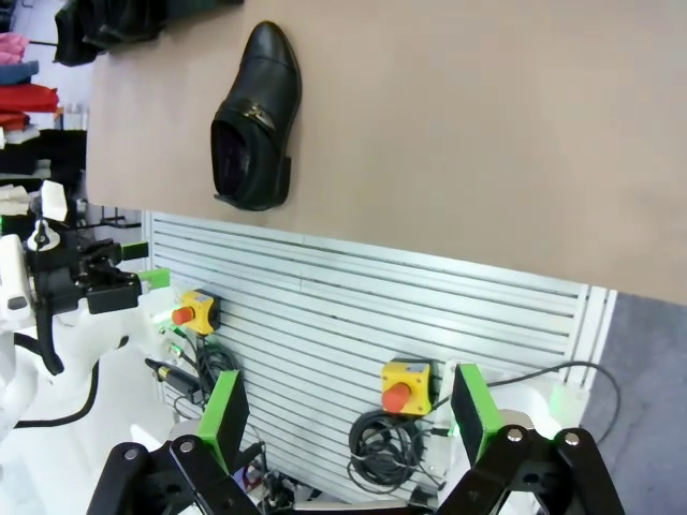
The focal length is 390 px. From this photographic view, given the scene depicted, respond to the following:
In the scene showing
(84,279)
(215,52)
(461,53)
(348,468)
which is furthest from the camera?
(348,468)

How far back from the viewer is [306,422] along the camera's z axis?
79.2 centimetres

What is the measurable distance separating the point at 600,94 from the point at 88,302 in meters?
0.59

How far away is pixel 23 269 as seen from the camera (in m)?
0.29

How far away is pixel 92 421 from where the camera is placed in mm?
1014

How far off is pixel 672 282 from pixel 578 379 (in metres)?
0.24

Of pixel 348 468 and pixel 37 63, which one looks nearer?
pixel 348 468

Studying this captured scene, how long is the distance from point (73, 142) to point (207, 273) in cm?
150.5

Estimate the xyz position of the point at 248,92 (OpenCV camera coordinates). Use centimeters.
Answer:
(-12.2, -22.2, 45.7)

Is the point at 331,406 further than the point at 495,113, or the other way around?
the point at 331,406

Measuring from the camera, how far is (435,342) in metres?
0.61

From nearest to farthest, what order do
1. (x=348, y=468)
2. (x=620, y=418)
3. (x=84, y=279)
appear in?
(x=84, y=279)
(x=348, y=468)
(x=620, y=418)

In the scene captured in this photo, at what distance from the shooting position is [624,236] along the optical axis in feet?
1.12

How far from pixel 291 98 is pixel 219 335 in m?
0.59

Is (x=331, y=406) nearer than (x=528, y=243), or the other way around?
(x=528, y=243)

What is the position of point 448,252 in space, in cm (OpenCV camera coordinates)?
(12.3, -1.5, 44.6)

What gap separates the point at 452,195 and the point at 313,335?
41.4 cm

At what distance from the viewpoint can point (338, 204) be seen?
503 millimetres

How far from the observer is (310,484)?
0.83m

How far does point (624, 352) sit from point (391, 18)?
125.1cm

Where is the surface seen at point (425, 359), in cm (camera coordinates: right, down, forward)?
(13.7, 15.7, 62.8)

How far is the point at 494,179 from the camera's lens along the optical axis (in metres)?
0.40

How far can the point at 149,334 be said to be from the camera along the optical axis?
2.718 feet
